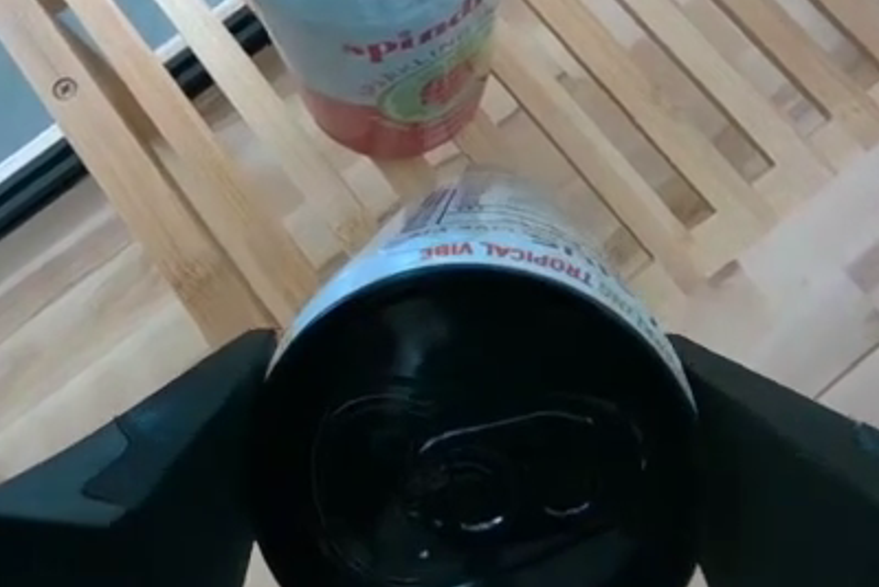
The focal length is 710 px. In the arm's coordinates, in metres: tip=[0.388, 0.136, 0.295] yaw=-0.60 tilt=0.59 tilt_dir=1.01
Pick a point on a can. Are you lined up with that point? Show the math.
Can: pixel (471, 456)
Going straight down, the gripper lands at: (463, 363)
Gap right in the picture ≈ -0.001 m
Gap up in the picture ≈ -0.013 m
Picture right, in the arm's axes = (cos(yaw), sin(yaw)) = (cos(-0.60), sin(-0.60)) = (0.825, -0.565)
Picture up, in the arm's axes = (-sin(yaw), cos(yaw)) = (0.565, 0.825)
Move = gap right × picture right + gap up × picture up = -0.001 × (0.825, -0.565) + (-0.013) × (0.565, 0.825) = (-0.008, -0.010) m
Goal = tip + move = (0.388, 0.136) + (-0.008, -0.010) = (0.380, 0.126) m
Distance to move = √((-0.008)² + (-0.010)²) = 0.013 m
Lined up (within 0.02 m)? 0.013 < 0.02, so yes
